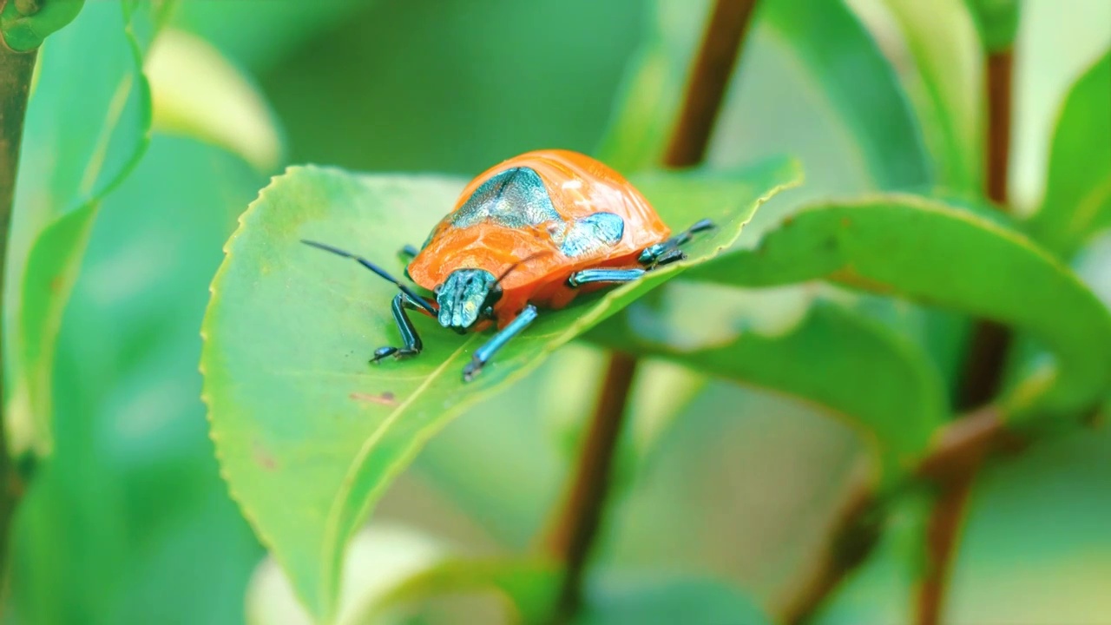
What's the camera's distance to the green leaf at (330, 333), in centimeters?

The green leaf at (330, 333) sits about 6.9 cm away.

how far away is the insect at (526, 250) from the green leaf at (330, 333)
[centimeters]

Around 1.7 cm.

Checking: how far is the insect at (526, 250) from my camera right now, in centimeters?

I'd estimate 8.3 cm.

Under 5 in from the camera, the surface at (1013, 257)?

Yes.

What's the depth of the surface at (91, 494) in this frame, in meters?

0.104 m, roughly.

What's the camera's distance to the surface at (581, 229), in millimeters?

It's roughly 84 mm from the lens.

